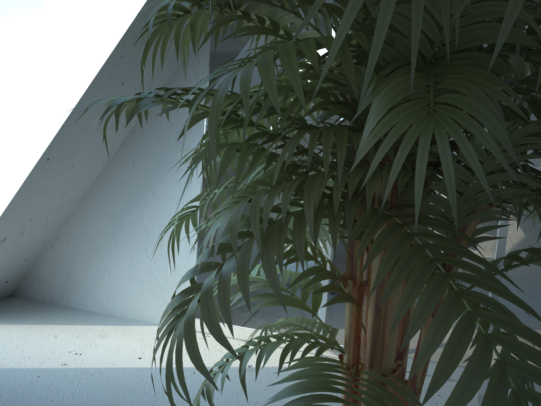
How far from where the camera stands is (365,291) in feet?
2.50

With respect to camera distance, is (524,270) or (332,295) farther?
(524,270)

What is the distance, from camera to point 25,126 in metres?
1.77

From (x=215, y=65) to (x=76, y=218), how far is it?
993 mm

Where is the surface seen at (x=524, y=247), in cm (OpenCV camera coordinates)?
(126, 22, 233)

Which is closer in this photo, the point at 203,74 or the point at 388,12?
the point at 388,12

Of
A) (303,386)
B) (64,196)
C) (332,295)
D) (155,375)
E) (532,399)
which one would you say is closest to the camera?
(532,399)

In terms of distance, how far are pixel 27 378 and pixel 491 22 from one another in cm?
173

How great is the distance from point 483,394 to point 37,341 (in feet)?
5.66

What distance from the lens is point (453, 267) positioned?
638mm

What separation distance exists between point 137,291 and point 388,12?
2089 mm

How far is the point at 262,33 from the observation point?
2.17 feet

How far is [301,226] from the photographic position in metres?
0.55

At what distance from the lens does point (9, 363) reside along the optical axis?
1.69m

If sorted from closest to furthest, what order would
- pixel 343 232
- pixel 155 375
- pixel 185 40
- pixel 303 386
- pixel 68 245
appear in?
pixel 303 386
pixel 343 232
pixel 185 40
pixel 155 375
pixel 68 245

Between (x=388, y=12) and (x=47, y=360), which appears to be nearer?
(x=388, y=12)

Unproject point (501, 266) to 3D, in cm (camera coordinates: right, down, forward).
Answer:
(80, 22, 164)

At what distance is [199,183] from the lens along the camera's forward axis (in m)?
2.07

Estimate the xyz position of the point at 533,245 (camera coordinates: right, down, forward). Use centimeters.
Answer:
(128, 21, 228)

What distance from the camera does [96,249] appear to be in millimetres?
2239

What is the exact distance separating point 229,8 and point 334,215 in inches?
15.3

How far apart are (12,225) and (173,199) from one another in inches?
26.2

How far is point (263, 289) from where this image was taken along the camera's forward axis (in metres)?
2.02
